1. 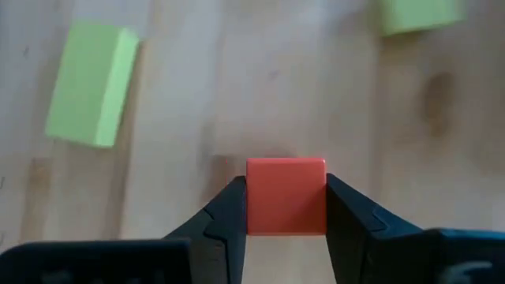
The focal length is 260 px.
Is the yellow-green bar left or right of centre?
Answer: left
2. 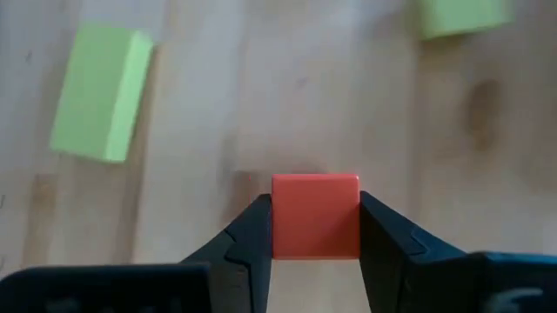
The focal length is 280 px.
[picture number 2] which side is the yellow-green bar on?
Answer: left
